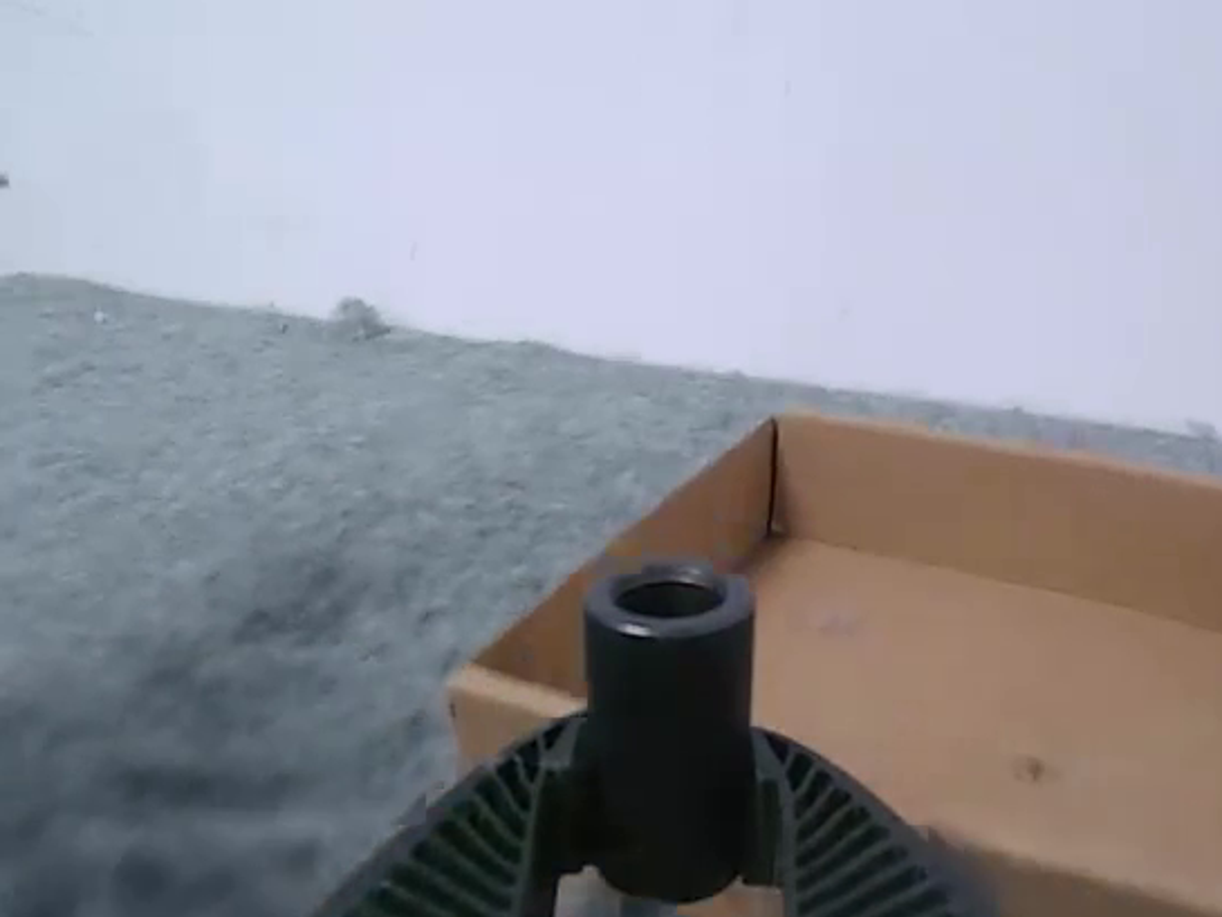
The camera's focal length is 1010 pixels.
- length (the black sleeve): 4 cm
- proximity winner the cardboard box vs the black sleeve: the black sleeve
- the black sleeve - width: 2 cm
